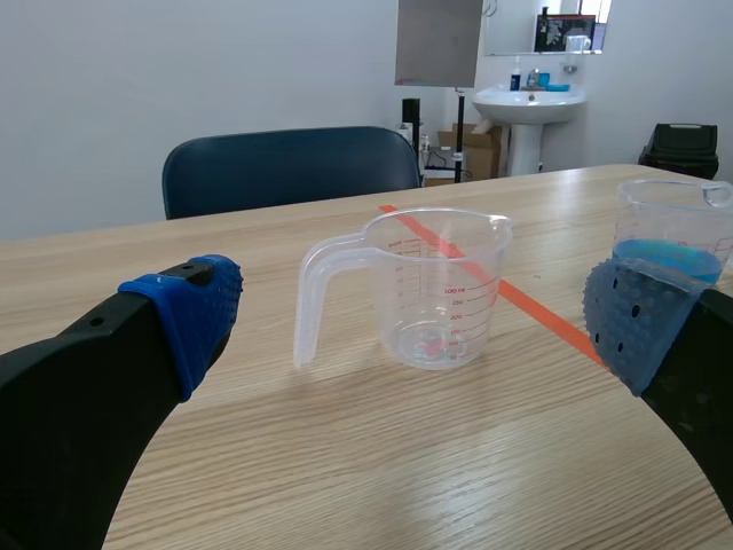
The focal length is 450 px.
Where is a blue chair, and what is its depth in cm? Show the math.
Location: (288, 165)
Endpoints: (161, 182), (415, 149)
Apparent size = √((415 − 161)² + (182 − 149)²) = 256 px
Actual size ≈ 43.6 cm
Distance from the camera = focal length × actual size ÷ apparent size = 450 × 43.6 ÷ 256 = 76.6 cm
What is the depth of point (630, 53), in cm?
228.4
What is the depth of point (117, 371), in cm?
7.5
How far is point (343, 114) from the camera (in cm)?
167.4
